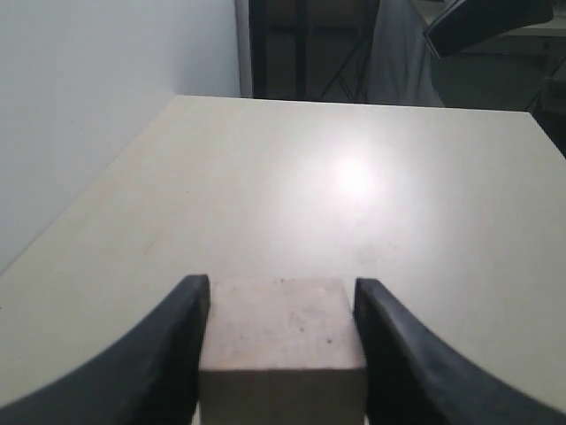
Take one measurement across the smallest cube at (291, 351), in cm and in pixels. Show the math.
True size ≈ 3.6 cm
Opposite edges: (202, 351), (363, 351)
Size in pixels = 363 − 202 = 161 px
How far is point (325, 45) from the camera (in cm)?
353.0
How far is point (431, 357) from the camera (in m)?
0.079
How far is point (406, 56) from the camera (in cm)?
192.0
